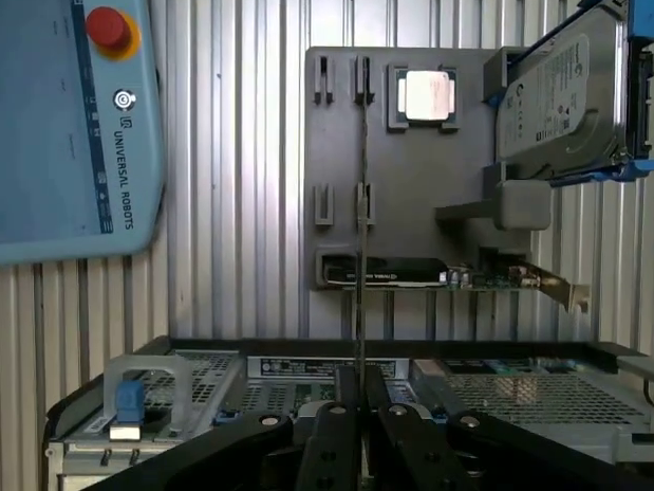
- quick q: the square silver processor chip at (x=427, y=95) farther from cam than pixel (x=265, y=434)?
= Yes.
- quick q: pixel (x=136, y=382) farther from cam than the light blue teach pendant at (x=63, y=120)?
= No.
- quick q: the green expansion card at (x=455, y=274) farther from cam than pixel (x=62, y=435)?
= Yes.
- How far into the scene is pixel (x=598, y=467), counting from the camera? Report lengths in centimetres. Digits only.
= 8.0
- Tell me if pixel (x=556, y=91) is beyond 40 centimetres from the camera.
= No.
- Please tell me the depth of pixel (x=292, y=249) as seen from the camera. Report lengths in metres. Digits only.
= 0.380
